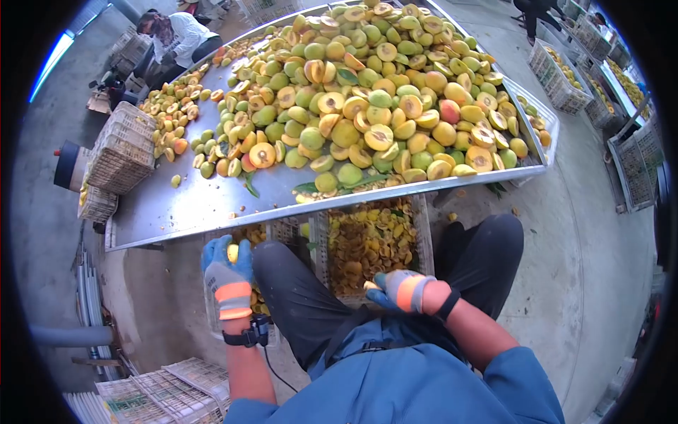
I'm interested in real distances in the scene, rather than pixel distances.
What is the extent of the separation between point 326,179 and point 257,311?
2.487ft

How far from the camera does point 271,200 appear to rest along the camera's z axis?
1.920 feet

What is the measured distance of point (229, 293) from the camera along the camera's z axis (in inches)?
13.58

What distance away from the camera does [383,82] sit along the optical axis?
52.1 centimetres

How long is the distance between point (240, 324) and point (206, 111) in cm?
94.3

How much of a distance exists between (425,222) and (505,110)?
0.452 meters

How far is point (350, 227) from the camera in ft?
2.668

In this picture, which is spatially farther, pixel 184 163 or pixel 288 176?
pixel 184 163

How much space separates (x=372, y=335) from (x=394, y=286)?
131 mm

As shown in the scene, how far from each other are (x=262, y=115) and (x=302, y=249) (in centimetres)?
57.5

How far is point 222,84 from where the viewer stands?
0.831 meters

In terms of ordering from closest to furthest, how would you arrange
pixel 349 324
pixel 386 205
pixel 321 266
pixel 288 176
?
pixel 349 324 < pixel 288 176 < pixel 321 266 < pixel 386 205

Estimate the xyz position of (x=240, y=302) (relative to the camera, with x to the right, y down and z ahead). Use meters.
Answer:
(-0.181, 0.153, 0.338)

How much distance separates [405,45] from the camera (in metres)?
0.509

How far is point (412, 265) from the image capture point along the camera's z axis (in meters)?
0.748

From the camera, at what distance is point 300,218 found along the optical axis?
3.276 feet

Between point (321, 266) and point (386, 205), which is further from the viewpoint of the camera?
point (386, 205)

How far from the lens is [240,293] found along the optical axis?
0.352 meters

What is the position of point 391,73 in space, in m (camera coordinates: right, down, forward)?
(0.154, -0.448, 0.552)

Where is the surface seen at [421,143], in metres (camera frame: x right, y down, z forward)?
(0.188, -0.174, 0.467)

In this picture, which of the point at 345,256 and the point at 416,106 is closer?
the point at 416,106

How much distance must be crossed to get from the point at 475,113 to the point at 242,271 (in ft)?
2.086

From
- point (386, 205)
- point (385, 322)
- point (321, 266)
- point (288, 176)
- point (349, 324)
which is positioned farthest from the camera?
point (386, 205)
